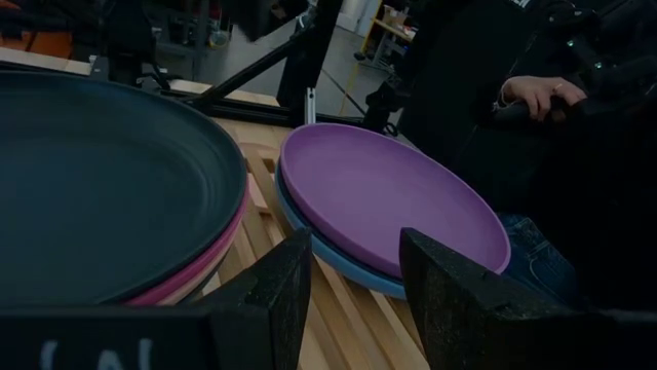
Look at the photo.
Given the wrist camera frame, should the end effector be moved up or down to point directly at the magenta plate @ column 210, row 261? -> Down, toward the magenta plate @ column 210, row 261.
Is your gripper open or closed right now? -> Open
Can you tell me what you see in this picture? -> I see two stacks of colourful plates on a slatted wooden surface, with dark gripper fingers in front and a person's hand at the upper right.
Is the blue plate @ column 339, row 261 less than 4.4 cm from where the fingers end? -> no
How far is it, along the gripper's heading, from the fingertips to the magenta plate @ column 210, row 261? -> Roughly 3.2 cm.
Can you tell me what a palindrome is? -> A palindrome is a word or phrase that reads the same forwards and backwards, such as 'level'.
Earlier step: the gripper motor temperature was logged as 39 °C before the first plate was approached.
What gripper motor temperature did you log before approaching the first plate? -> 39 °C
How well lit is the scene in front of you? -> It is rather dim, with large parts of the image in deep shadow.
